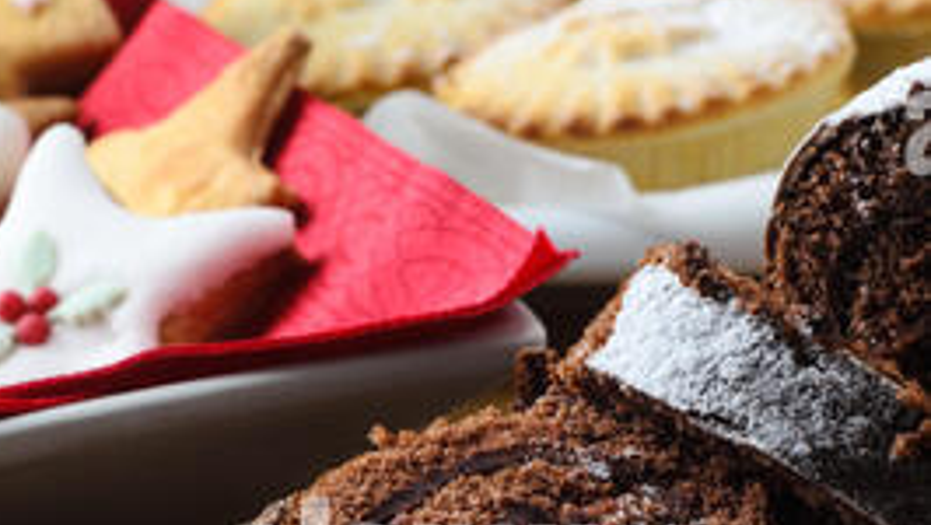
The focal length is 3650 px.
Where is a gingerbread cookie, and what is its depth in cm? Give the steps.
Pixel: (208, 141)
Opposite edges: (124, 204), (306, 54)
Size in pixels = √((306 − 124)² + (204 − 54)²) = 236 px
Real size ≈ 3.5 cm
Depth = focal length × real size ÷ size in pixels = 3650 × 3.5 ÷ 236 = 54.1 cm
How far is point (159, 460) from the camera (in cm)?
46.7
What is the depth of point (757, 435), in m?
0.411
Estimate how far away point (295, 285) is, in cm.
51.3
